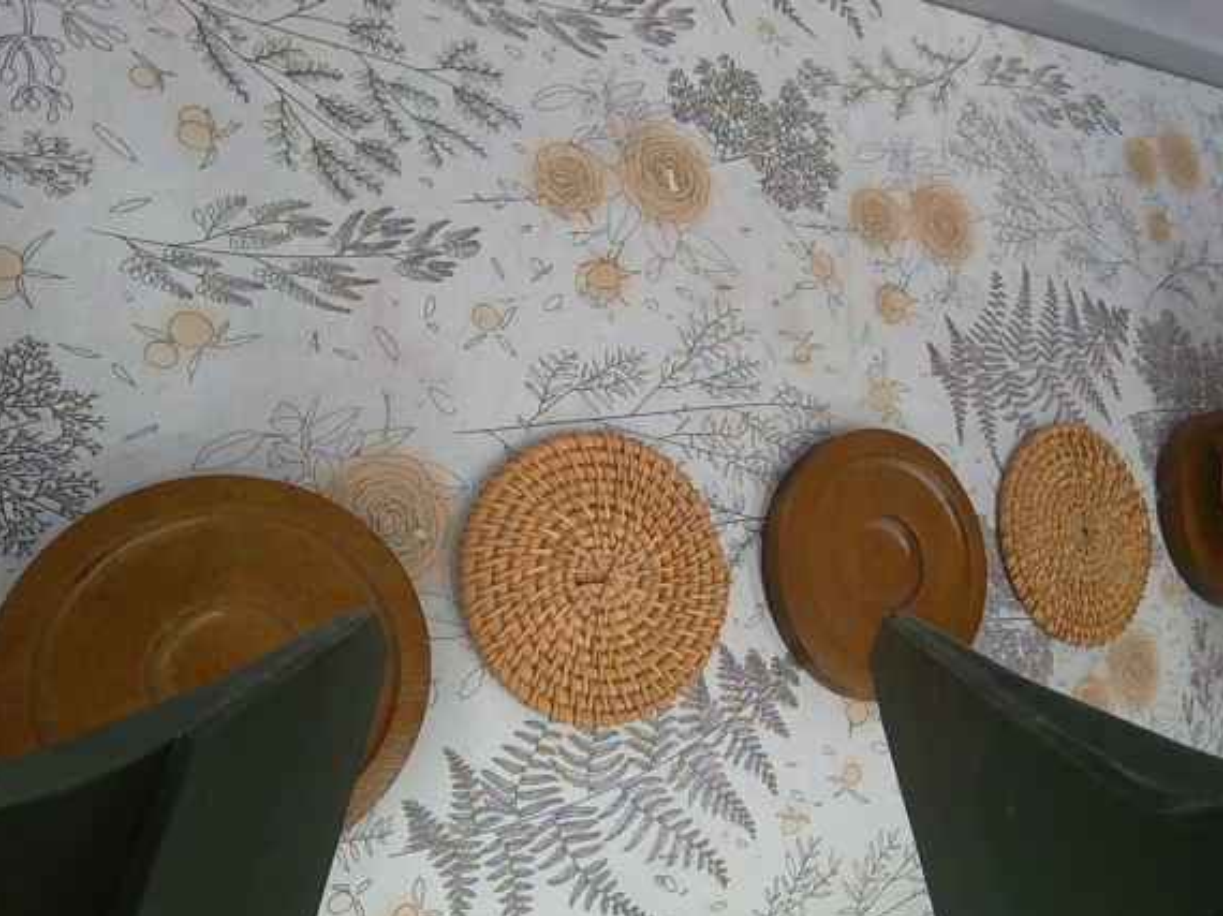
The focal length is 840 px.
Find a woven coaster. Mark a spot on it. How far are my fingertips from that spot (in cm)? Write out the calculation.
Where the fingertips would meet: pixel (626, 632), depth ≈ 14.9 cm
Woven coaster: pixel (591, 552), depth ≈ 28.1 cm
Forward = object depth - fingertip depth = 28.1 - 14.9 = 13.2 cm
Right of the fingertips ≈ -1.5 cm
Down from the fingertips ≈ -1.0 cm
Total distance = sqrt(forward^2 + right^2 + down^2) = sqrt(13.2^2 + (-1.5)^2 + (-1.0)^2) = 13.3 cm
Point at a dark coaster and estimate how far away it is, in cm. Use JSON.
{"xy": [872, 537], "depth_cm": 33.6}
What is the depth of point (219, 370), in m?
0.241
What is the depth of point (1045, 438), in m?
0.395
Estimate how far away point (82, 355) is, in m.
0.226
